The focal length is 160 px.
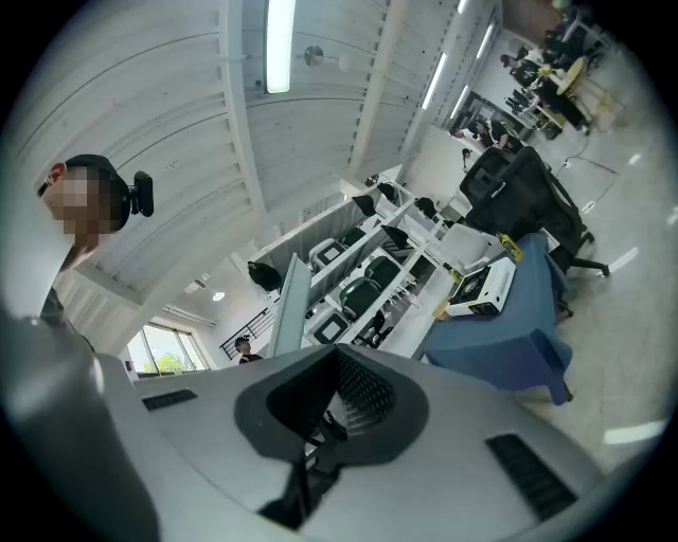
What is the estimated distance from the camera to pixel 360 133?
213.9 centimetres

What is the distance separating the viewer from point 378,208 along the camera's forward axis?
2307mm

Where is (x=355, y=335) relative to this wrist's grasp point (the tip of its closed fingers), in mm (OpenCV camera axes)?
(102, 357, 855)

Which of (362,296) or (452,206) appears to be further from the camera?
(452,206)

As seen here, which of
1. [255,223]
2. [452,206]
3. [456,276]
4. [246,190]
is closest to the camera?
[456,276]

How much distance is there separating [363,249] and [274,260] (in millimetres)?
844

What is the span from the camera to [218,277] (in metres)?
4.683

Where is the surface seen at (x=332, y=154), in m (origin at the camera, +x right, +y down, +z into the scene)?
(-0.131, -1.842, 2.215)

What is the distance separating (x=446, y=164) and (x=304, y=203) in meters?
4.388

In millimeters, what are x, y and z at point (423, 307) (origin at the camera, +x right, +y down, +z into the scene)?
(656, 299, 1168)

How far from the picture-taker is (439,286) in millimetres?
1401

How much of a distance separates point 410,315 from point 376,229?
884mm

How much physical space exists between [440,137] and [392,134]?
189.2 cm

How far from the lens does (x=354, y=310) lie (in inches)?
45.89

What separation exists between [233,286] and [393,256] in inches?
223.13

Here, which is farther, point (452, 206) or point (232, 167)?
point (452, 206)

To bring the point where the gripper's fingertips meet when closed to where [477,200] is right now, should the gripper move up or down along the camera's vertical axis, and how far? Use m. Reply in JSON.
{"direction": "up", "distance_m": 0.418}

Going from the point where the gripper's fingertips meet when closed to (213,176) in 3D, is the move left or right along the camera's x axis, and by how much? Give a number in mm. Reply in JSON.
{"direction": "left", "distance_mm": 1262}

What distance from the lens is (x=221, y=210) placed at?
61.63 inches

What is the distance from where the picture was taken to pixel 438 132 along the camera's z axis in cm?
320.6

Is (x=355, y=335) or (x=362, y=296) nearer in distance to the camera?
(x=355, y=335)

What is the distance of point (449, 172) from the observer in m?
3.682

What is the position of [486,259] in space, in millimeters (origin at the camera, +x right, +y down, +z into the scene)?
(1153, -79, 1000)

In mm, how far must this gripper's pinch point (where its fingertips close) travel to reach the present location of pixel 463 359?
784

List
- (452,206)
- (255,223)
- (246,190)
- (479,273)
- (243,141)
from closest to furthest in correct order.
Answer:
(479,273) < (243,141) < (246,190) < (255,223) < (452,206)

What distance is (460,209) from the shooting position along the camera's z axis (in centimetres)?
402.7

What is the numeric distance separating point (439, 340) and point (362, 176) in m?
3.091
